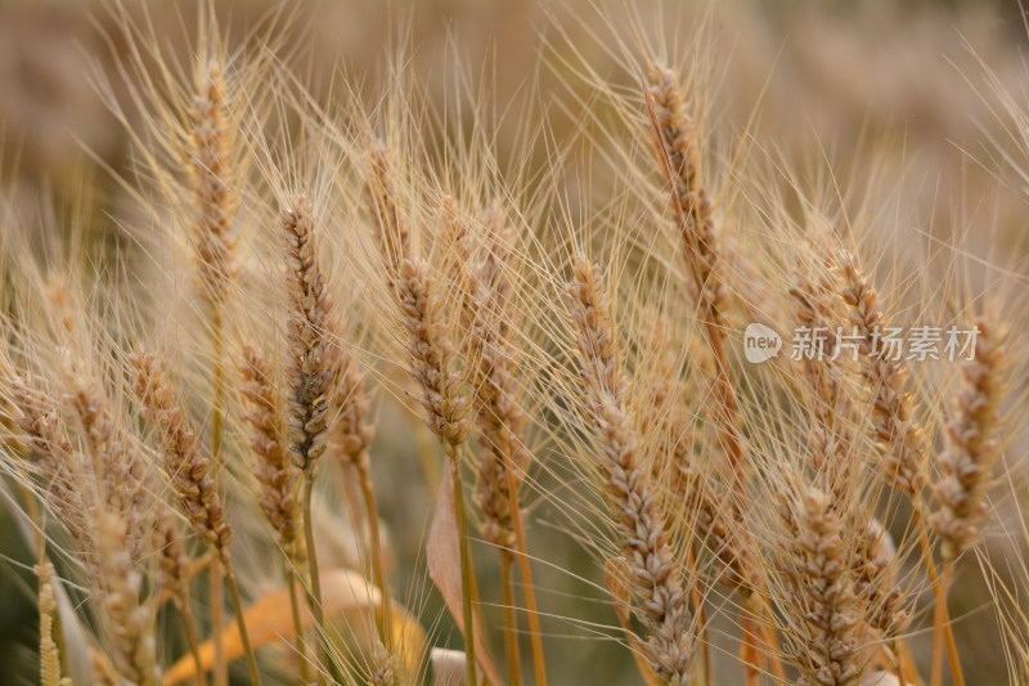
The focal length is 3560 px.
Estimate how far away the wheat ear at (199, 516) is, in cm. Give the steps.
Opposite edges: (130, 354), (259, 680)
Physical size ≈ 9.9 cm
Size in pixels = √((259 - 130)² + (680 - 354)²) = 351 px
Distance from the camera = focal length · physical size / size in pixels = 3560 · 9.9 / 351 = 100.4 cm
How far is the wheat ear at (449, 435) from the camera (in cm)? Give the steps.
Opposite edges: (367, 153), (476, 672)
Physical size ≈ 14.9 cm
Size in pixels = √((476 - 367)² + (672 - 153)²) = 530 px
Distance from the camera = focal length · physical size / size in pixels = 3560 · 14.9 / 530 = 100.1 cm
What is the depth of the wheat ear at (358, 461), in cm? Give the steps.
Opposite edges: (350, 356), (382, 641)
Physical size ≈ 8.4 cm
Size in pixels = √((382 - 350)² + (641 - 356)²) = 287 px
Distance from the camera = focal length · physical size / size in pixels = 3560 · 8.4 / 287 = 104.2 cm
